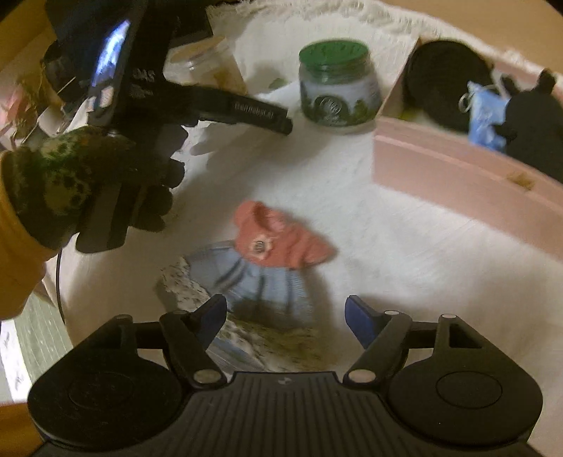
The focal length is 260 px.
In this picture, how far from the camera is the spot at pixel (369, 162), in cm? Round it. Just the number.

24

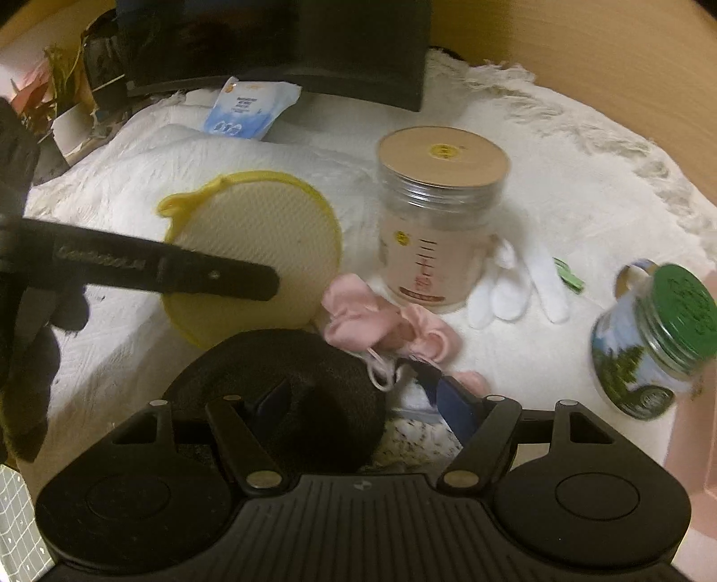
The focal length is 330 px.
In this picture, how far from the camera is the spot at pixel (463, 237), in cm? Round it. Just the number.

17

